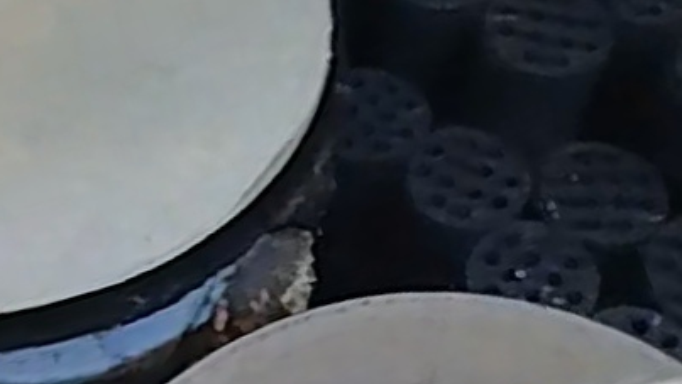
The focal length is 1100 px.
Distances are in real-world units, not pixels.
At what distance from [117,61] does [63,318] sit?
0.523 ft

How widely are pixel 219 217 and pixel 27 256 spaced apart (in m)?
0.10

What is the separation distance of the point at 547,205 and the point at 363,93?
185 millimetres

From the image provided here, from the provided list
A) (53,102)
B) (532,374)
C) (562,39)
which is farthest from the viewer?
(562,39)

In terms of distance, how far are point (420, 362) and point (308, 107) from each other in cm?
17.1

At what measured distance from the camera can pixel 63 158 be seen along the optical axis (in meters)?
0.61

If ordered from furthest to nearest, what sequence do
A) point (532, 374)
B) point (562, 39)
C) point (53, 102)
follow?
point (562, 39) → point (53, 102) → point (532, 374)

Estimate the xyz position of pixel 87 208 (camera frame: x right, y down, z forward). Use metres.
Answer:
(-0.136, 0.009, 0.582)

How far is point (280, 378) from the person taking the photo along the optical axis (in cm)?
53.2

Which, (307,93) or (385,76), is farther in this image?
(385,76)

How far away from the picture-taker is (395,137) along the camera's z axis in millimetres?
938

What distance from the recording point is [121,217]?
580 mm

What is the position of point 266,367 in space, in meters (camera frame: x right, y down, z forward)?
(-0.036, 0.086, 0.534)

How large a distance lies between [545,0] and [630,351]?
0.42 meters

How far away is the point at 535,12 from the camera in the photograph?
2.885 feet

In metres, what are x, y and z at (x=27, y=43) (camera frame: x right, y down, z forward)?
(-0.185, -0.088, 0.642)

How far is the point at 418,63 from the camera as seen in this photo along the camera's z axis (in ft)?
3.08

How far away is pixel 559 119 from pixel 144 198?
0.44 metres

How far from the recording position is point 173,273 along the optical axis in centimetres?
57.7

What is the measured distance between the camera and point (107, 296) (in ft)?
1.85

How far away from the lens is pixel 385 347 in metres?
0.54

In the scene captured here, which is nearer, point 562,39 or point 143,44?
point 143,44
